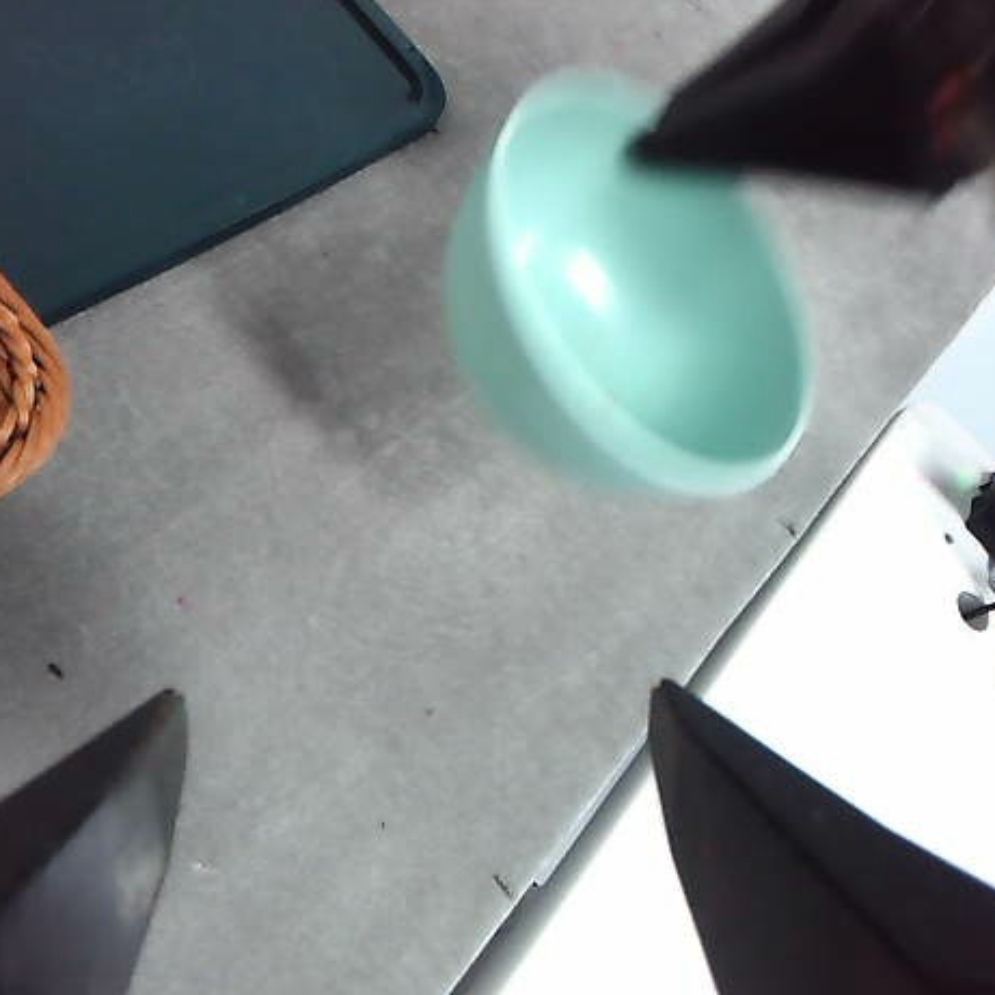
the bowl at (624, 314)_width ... 11.7 cm
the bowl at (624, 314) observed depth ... 33.4 cm
